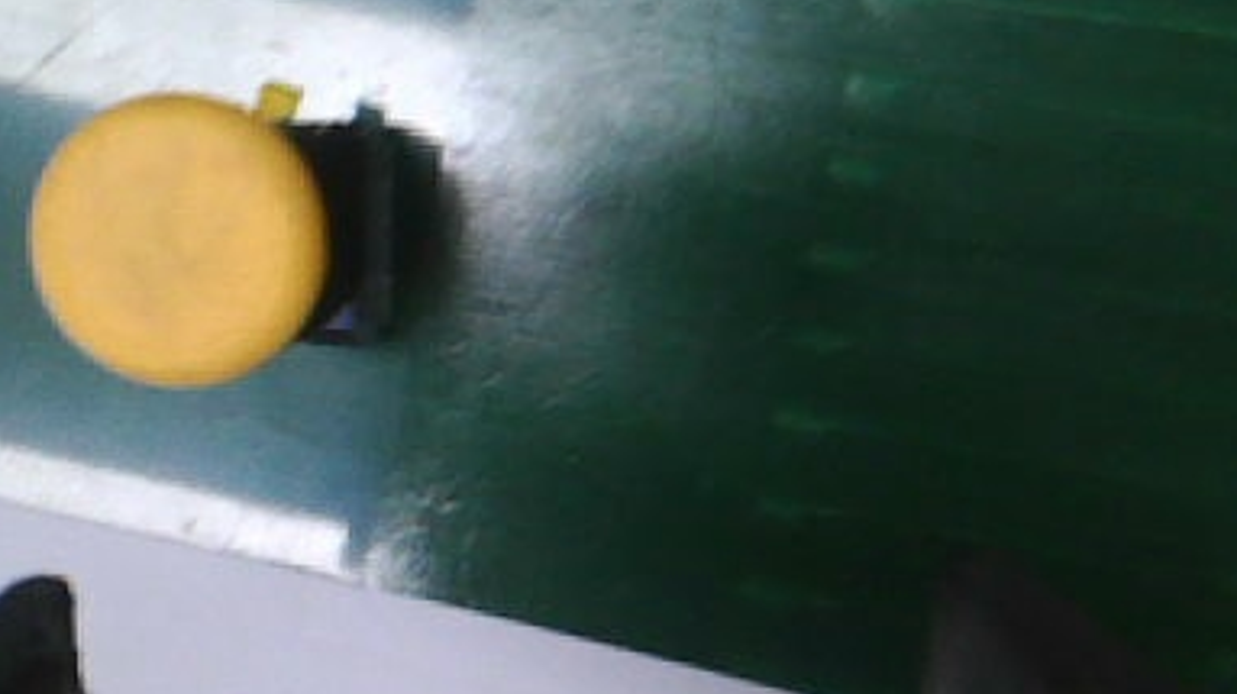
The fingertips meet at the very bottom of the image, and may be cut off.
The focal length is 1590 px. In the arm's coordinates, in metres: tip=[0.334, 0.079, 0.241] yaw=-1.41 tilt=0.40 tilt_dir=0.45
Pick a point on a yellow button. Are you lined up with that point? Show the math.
Yellow button: pixel (179, 217)
Going straight down, the gripper lands at: (638, 462)
Offset right in the picture ≈ -0.037 m
Offset up in the picture ≈ 0.037 m
Picture right, in the arm's axes = (cos(yaw), sin(yaw)) = (cos(-1.41), sin(-1.41)) = (0.160, -0.987)
Picture up, in the arm's axes = (-sin(yaw), cos(yaw)) = (0.987, 0.160)
Move = offset right * picture right + offset up * picture up = -0.037 * (0.160, -0.987) + 0.037 * (0.987, 0.160) = (0.031, 0.042) m
New position = tip + move = (0.334, 0.079) + (0.031, 0.042) = (0.365, 0.121) m
Length of the move = sqrt(0.031^2 + 0.042^2) = 0.052 m
Lined up (within 0.02 m)? 0.052 >= 0.02, so no
